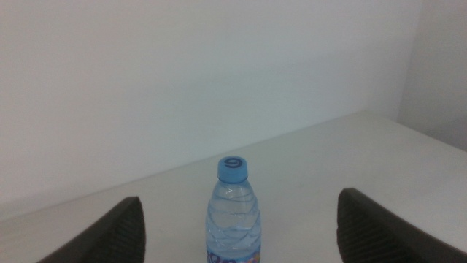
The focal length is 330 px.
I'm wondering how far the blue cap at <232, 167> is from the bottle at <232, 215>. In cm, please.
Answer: About 5.1 centimetres
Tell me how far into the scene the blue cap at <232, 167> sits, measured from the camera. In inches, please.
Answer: About 13.2 inches
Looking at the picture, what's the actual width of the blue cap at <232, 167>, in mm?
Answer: About 29 millimetres
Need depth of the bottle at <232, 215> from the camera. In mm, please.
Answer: About 344 millimetres
